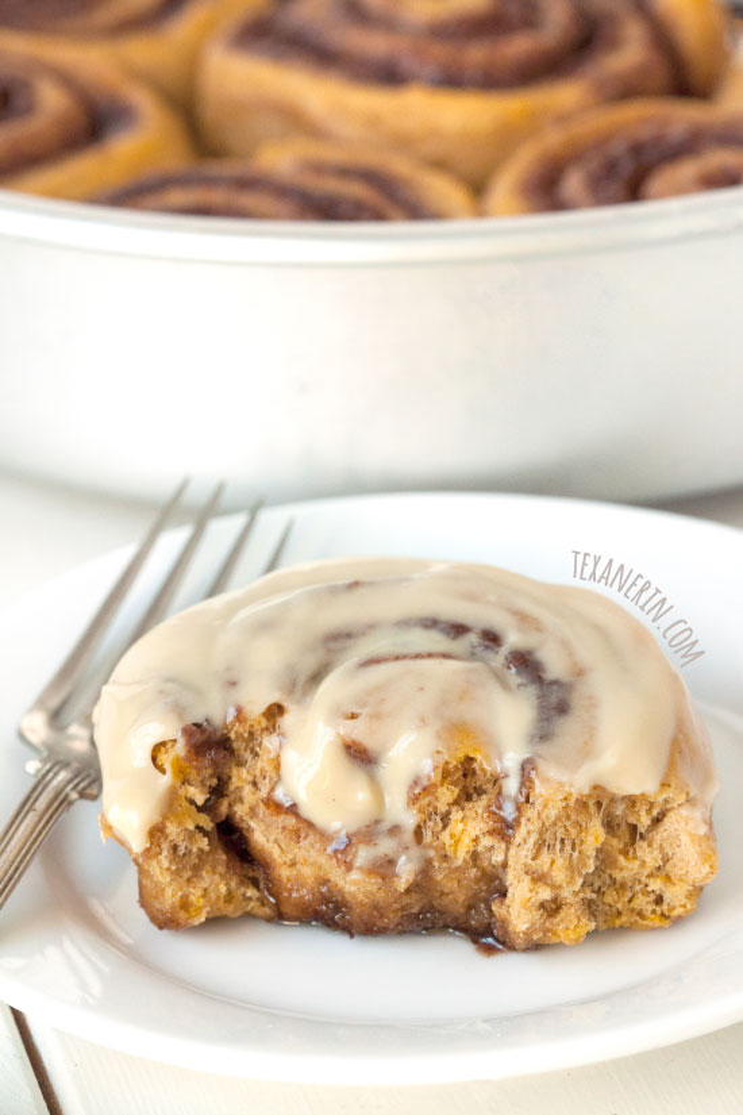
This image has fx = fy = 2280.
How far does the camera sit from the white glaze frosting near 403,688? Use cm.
28.7 cm
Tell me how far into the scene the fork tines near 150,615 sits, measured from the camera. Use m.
0.349 m
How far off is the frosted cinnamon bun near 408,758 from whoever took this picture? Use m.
0.283 m
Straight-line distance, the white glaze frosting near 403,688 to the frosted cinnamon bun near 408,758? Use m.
0.010 m
